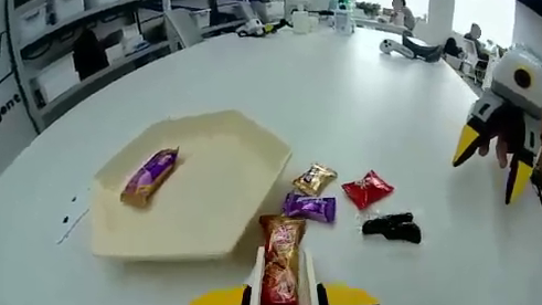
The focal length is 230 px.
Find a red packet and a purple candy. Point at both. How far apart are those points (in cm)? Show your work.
Red packet: at (372, 188), depth ≈ 20.4 cm
Purple candy: at (318, 209), depth ≈ 18.8 cm
Gap in the image plane ≈ 5.6 cm
Depth gap = 20.4 - 18.8 = 1.6 cm
Straight-line distance = √(gap in the image plane² + depth gap²) = √(5.6² + 1.6²) = 5.8 cm
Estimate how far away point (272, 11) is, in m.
3.29
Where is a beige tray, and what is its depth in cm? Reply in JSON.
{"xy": [195, 218], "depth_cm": 18.9}
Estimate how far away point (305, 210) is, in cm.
18.8
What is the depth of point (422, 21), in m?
3.53
